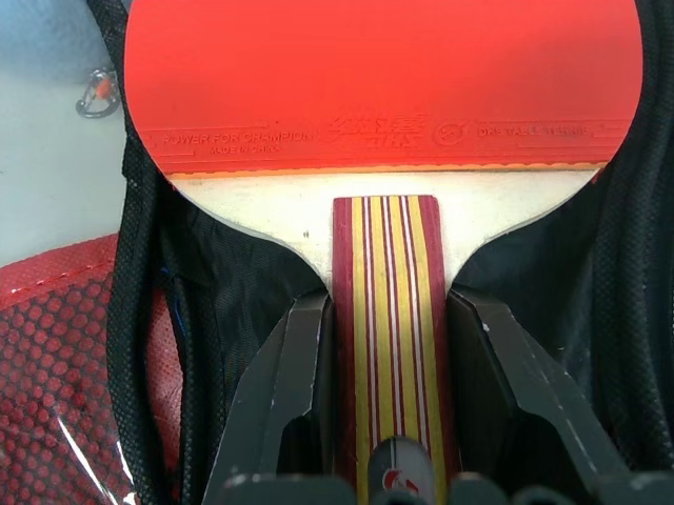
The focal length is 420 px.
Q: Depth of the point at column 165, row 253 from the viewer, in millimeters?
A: Approx. 120 mm.
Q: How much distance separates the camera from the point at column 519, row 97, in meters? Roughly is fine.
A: Approx. 0.10 m.
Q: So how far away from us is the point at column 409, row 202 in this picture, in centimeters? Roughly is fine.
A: Approx. 10 cm.
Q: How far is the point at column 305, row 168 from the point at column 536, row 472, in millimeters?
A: Approx. 75 mm.
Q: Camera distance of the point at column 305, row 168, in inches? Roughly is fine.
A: Approx. 4 in.
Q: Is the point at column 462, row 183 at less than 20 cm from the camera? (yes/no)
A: Yes.
